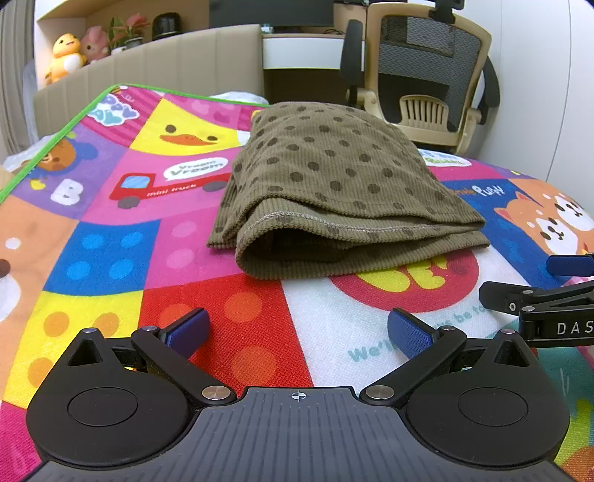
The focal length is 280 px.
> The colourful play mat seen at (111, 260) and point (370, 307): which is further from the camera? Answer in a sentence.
The colourful play mat seen at (111, 260) is deeper.
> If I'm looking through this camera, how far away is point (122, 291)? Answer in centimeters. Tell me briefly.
Maybe 16.7 cm.
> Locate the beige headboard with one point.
(167, 63)
